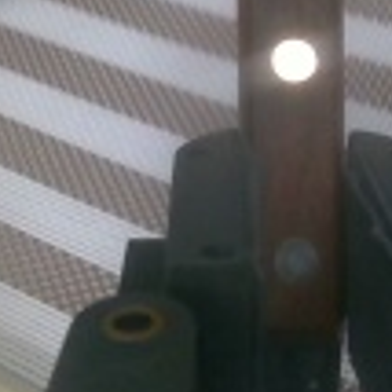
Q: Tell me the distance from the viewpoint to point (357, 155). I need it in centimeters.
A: 9 cm
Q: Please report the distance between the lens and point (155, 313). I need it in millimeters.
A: 72 mm
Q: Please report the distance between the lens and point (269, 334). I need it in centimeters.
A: 9 cm
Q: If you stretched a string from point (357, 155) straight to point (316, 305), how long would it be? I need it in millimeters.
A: 19 mm
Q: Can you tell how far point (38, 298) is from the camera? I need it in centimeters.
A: 16 cm
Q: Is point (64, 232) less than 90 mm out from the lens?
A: no
